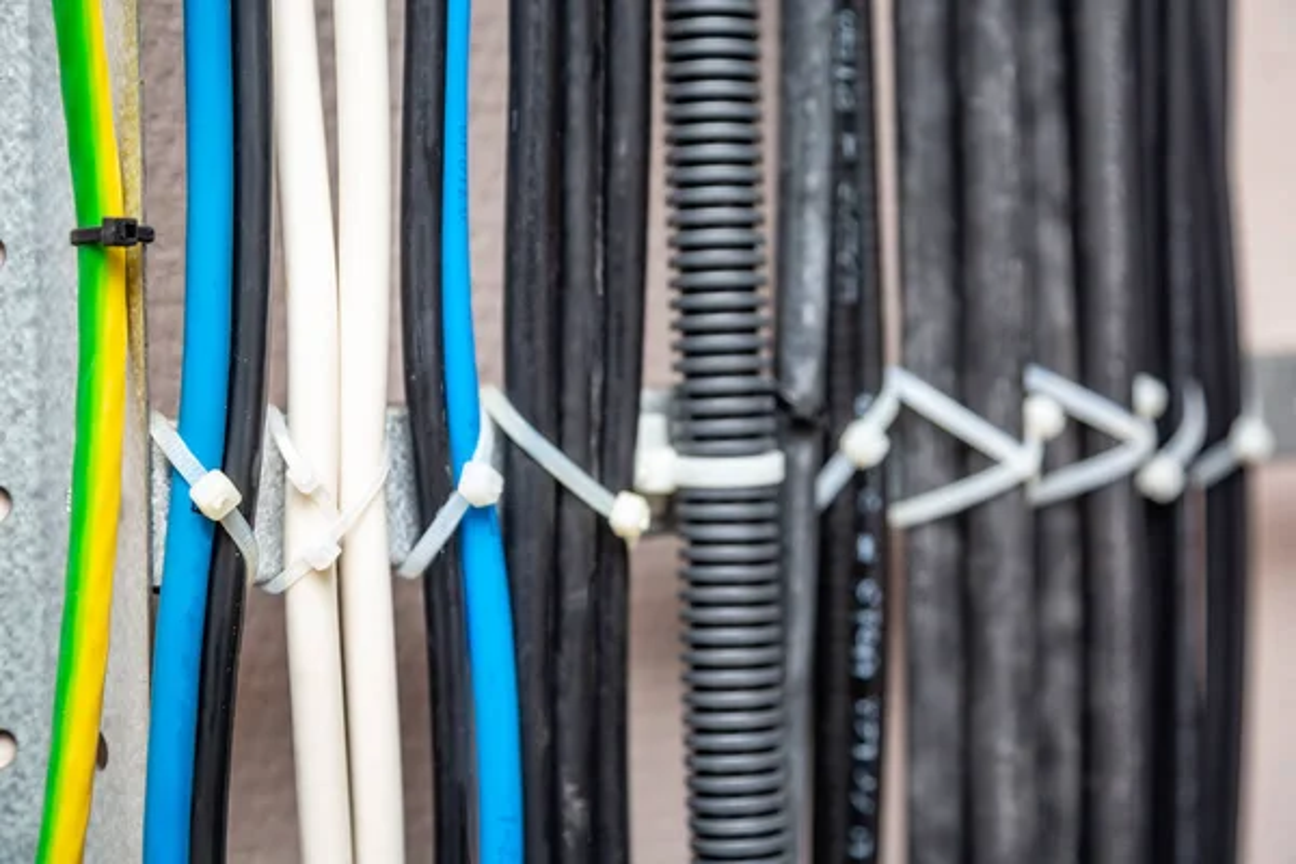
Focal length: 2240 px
(1) The black zip tie near column 115, row 234 is how far from the camera (meters)? Reply in plain English.
Solution: The camera is 0.41 m from the black zip tie near column 115, row 234.
(2) The point at column 1124, row 100 is how far from the camera (meters)? Reply in plain English.
Solution: The camera is 0.48 m from the point at column 1124, row 100.
(3) The point at column 919, row 478 is how far from the camera (meters)? Reply in plain English.
Solution: The camera is 0.48 m from the point at column 919, row 478.
(4) The point at column 739, row 675 is how far from the camera (meters)? Reply in plain English.
Solution: The camera is 0.47 m from the point at column 739, row 675.
(5) The point at column 599, row 381 is how far from the camera (meters)? Reply in plain English.
Solution: The camera is 0.46 m from the point at column 599, row 381.
(6) What's the straight distance from the point at column 599, row 381 over to the black zip tie near column 115, row 234 (meters)? Reply in plain English.
Solution: Around 0.11 m, point to point.
(7) Judging from the image, how far is the point at column 919, row 478 from the point at column 739, row 675 (meters)? Reply in plain English.
Solution: 0.06 m
